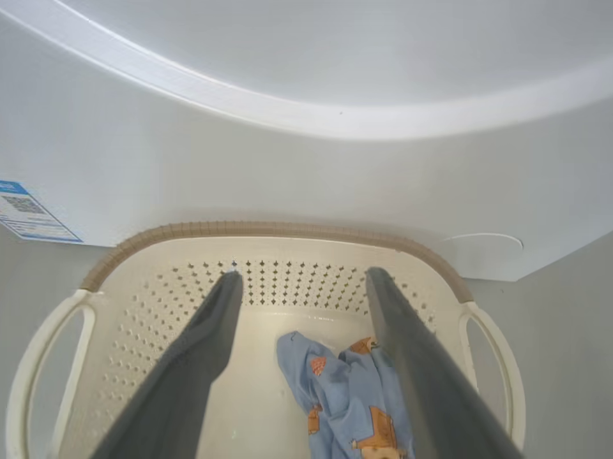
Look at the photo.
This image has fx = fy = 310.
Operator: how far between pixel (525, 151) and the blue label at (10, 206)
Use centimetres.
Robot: around 39.3 cm
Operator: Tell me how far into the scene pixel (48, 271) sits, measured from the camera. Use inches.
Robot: around 13.9 in
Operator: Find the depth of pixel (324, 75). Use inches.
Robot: around 6.6 in
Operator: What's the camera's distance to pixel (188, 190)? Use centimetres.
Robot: around 23.7 cm
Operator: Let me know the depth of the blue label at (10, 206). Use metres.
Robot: around 0.260 m
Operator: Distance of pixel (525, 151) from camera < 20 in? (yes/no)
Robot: yes
